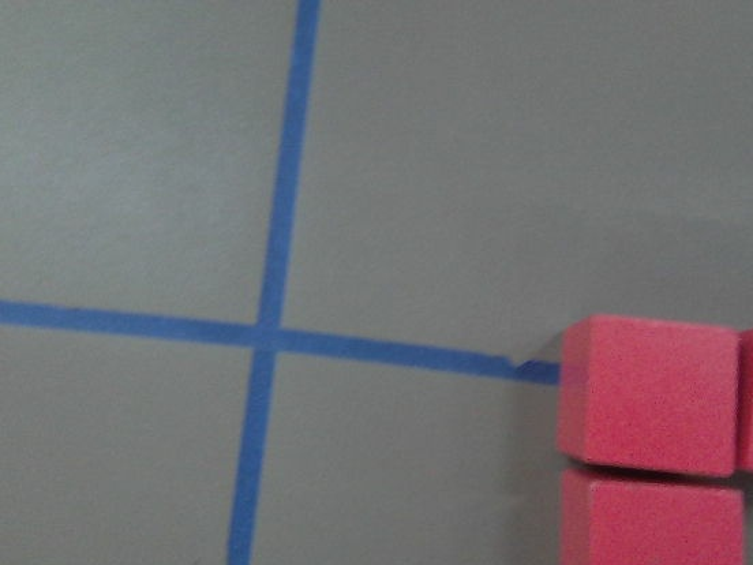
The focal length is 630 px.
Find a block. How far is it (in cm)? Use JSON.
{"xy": [650, 549], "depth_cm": 20.6}
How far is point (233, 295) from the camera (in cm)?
26.7
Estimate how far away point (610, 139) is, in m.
0.276
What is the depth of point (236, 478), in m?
0.258
